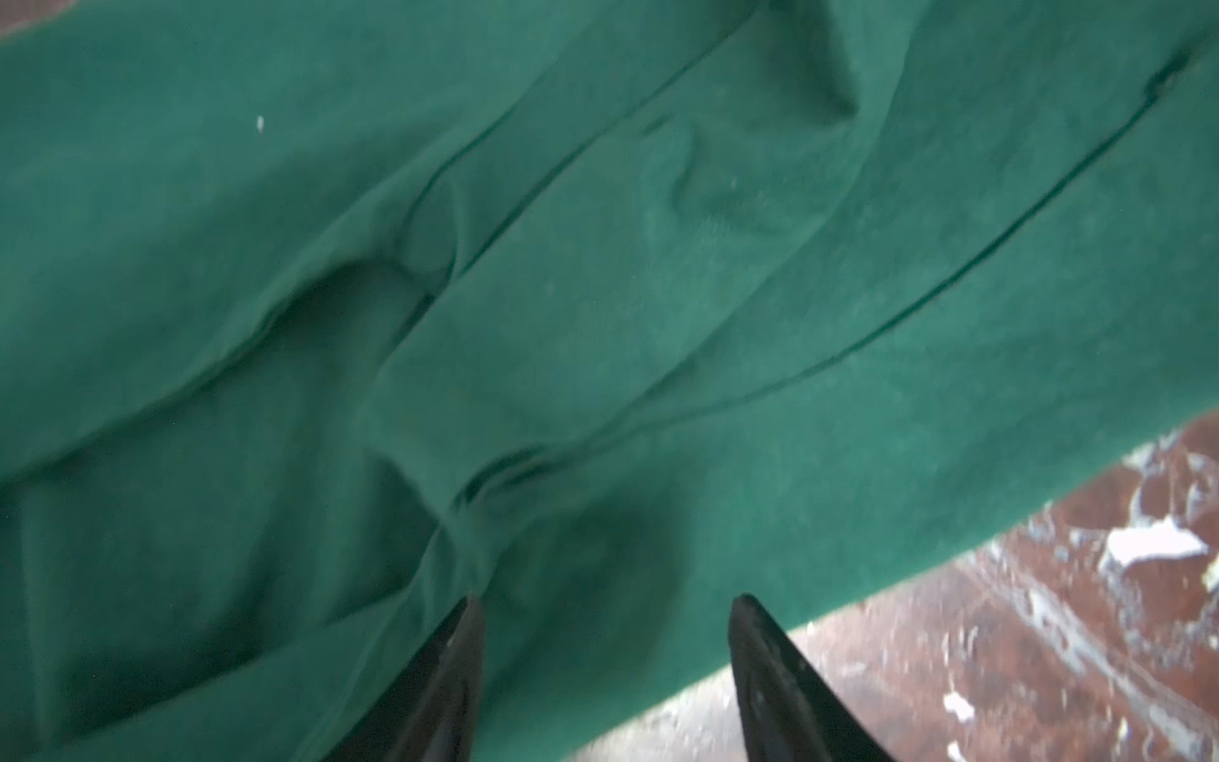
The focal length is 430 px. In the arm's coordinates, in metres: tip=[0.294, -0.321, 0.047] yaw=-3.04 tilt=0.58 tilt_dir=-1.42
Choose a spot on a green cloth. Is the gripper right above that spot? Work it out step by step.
Green cloth: pixel (501, 300)
Going straight down, the gripper lands at: (606, 585)
Gap right in the picture ≈ -0.027 m
Gap up in the picture ≈ 0.072 m
Picture right, in the arm's axes = (cos(yaw), sin(yaw)) = (cos(-3.04), sin(-3.04)) = (-0.995, -0.101)
Picture up, in the arm's axes = (-sin(yaw), cos(yaw)) = (0.101, -0.995)
Move = gap right · picture right + gap up · picture up = -0.027 · (-0.995, -0.101) + 0.072 · (0.101, -0.995) = (0.034, -0.069) m
Target = tip + move = (0.294, -0.321) + (0.034, -0.069) = (0.328, -0.390) m
Length of the move = √(0.034² + (-0.069)²) = 0.077 m
Lined up (within 0.02 m)? 0.077 ≥ 0.02, so no
